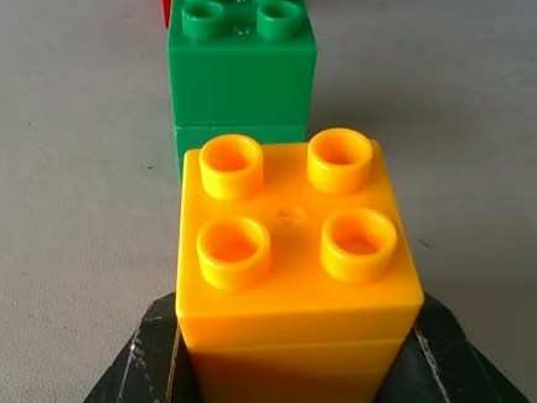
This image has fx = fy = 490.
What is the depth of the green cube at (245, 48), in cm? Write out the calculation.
True span ≈ 3.1 cm
Opposite edges: (168, 48), (315, 48)
Span in pixels = 315 − 168 = 147 px
Depth = focal length × true span / span in pixels = 490 × 3.1 / 147 = 10.3 cm
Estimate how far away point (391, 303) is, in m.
0.066
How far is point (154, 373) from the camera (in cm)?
6.9
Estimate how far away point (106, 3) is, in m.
0.191
